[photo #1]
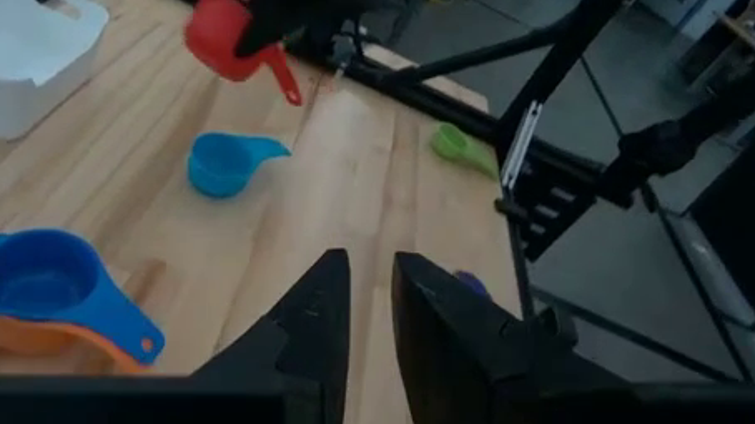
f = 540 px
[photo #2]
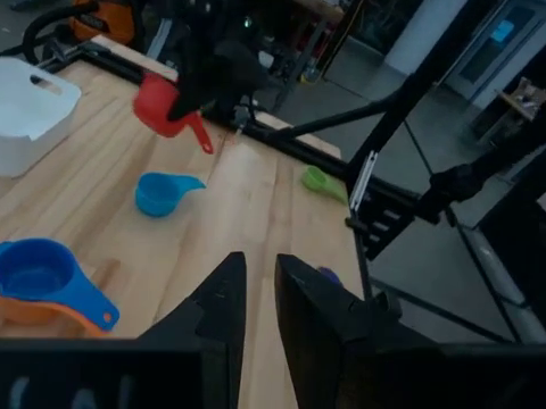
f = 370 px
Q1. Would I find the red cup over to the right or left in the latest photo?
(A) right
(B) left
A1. (B) left

